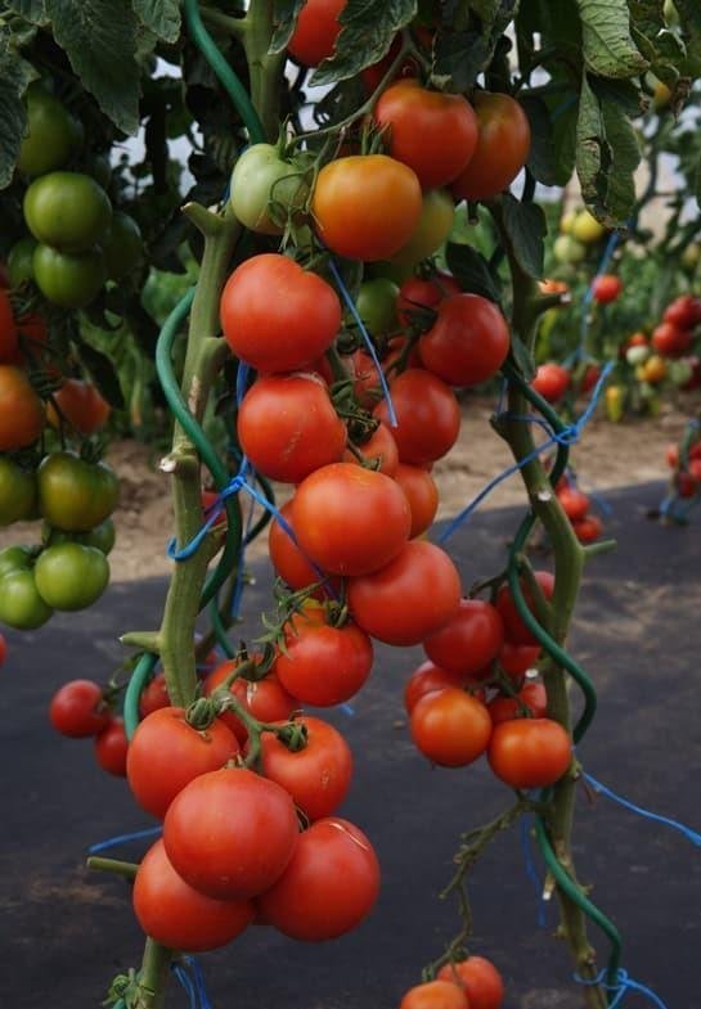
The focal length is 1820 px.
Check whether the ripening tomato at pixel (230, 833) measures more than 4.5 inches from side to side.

no

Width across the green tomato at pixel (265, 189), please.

2.1 inches

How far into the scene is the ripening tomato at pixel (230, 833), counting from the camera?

37.8 inches

